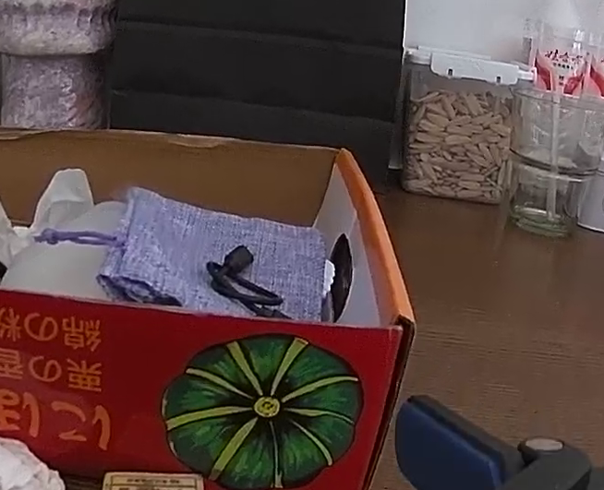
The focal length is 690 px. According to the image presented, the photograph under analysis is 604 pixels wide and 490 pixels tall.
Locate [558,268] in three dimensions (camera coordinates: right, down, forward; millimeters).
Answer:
(185, 17, 470)

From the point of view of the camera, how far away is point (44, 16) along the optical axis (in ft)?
1.864

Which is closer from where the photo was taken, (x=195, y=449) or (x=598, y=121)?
(x=195, y=449)

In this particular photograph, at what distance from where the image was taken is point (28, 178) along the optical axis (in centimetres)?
40.4

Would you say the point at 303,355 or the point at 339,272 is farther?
the point at 339,272

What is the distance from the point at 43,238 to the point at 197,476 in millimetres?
98

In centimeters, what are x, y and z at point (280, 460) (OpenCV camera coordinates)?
(-0.5, 6.7, 20.8)

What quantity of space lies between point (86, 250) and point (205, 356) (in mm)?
75

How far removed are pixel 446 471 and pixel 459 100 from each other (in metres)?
0.503

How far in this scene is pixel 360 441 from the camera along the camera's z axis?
20.6 centimetres

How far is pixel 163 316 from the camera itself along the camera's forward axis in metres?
0.187

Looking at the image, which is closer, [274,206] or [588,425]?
[588,425]

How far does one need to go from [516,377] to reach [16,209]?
315mm

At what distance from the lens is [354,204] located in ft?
1.065

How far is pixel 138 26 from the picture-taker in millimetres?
574

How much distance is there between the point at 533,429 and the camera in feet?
0.909

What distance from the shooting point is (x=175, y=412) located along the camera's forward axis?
200 mm
